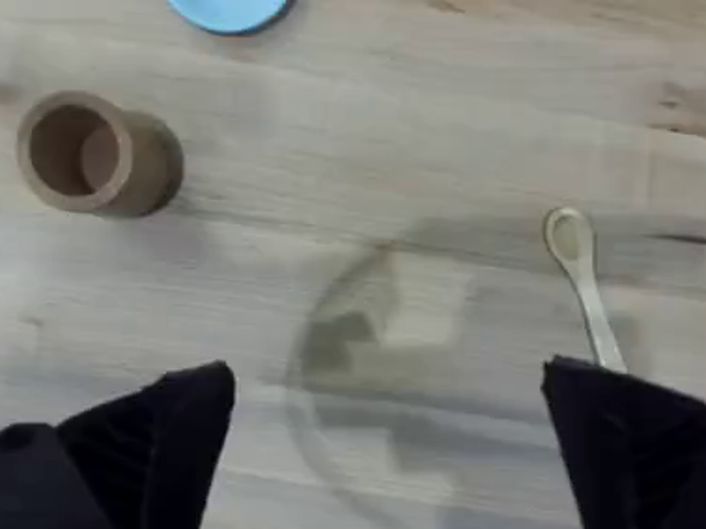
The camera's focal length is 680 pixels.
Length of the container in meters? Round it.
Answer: about 0.09 m
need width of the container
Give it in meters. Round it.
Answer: about 0.06 m
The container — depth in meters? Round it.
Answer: about 0.39 m
